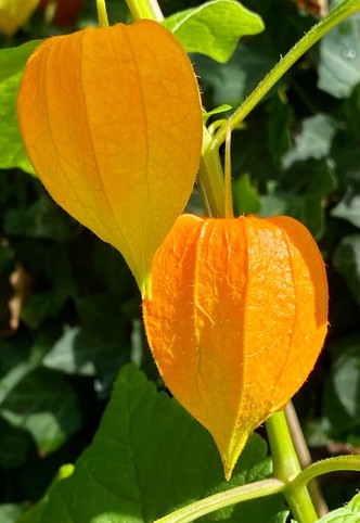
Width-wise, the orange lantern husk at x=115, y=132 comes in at 0.034 m.
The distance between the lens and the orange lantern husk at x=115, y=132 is 0.262 m.
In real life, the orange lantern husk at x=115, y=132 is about 0.052 m long.
